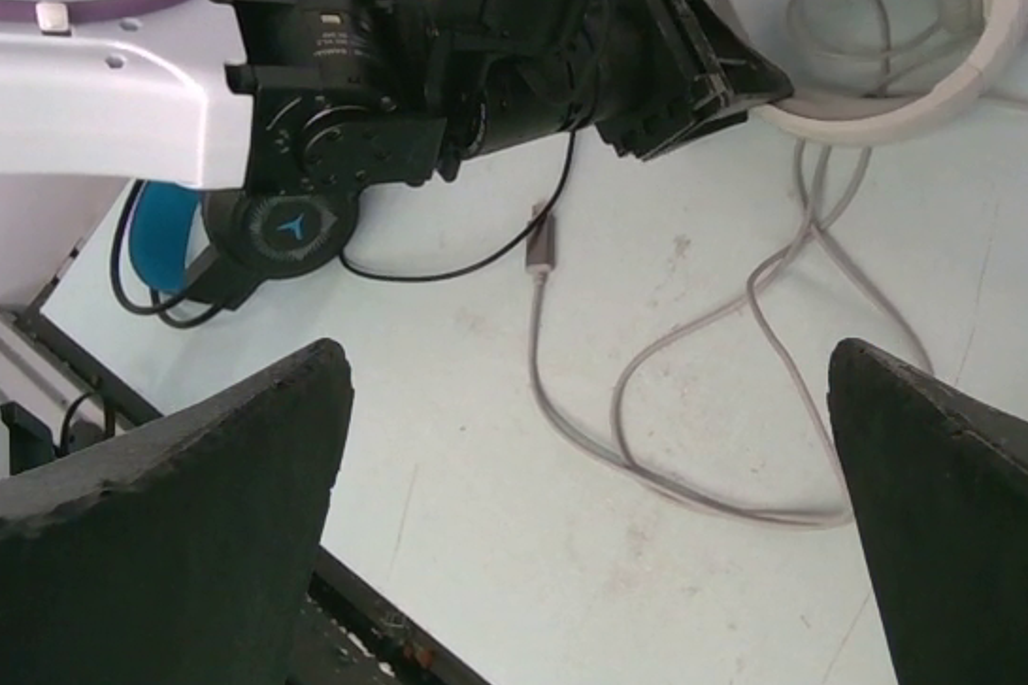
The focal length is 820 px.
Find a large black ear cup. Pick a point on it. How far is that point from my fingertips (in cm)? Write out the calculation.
Where the fingertips would meet: pixel (585, 357), depth: about 14.9 cm
Large black ear cup: pixel (280, 234), depth: about 53.1 cm
Forward = object depth - fingertip depth = 53.1 - 14.9 = 38.2 cm
Right of the fingertips: about -20.2 cm
Down from the fingertips: about -3.4 cm
Total distance = sqrt(forward^2 + right^2 + down^2) = sqrt(38.2^2 + (-20.2)^2 + (-3.4)^2) = 43.3 cm
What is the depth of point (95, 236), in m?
0.695
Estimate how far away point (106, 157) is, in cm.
28.1
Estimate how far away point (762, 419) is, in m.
0.434
